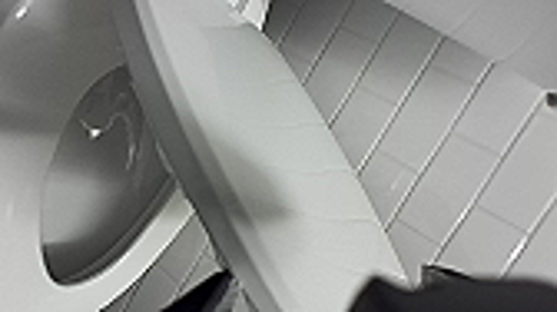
Measured from the camera, point column 346, row 104 is 543 mm away.
Point column 389, row 94 is at a depth of 524 mm.
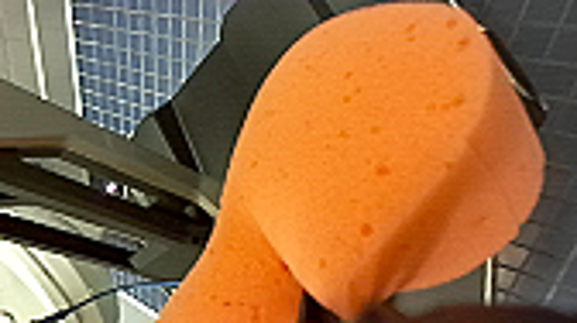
Measured from the camera, the floor tiles at column 125, row 73 is 928 mm away.
Point column 527, row 266 is at a depth of 539 mm.
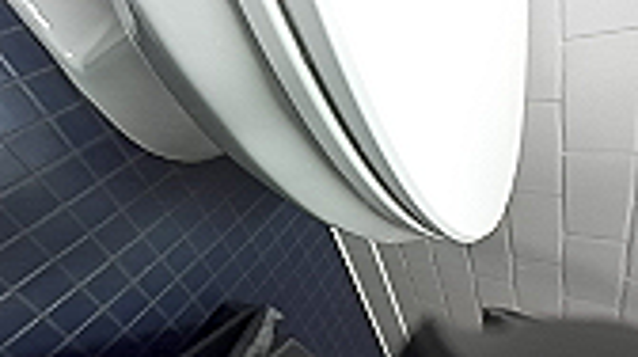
Measured from the camera, the floor at column 96, row 248 is 484 mm away.
Point column 127, row 169 is at a depth of 511 mm.
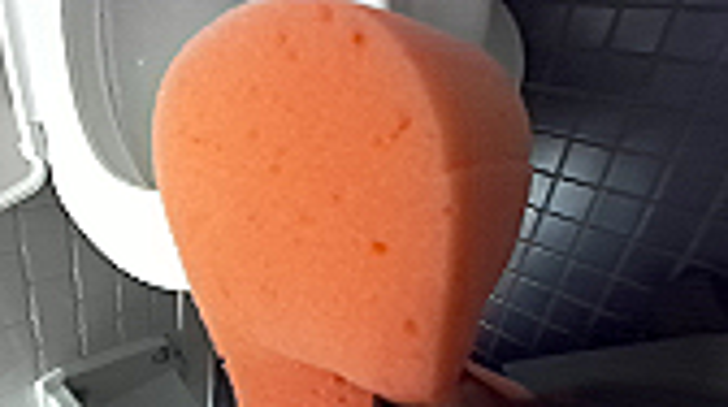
Measured from the camera, point column 80, row 93 is 386 mm away.
Point column 110, row 383 is at a depth of 899 mm.
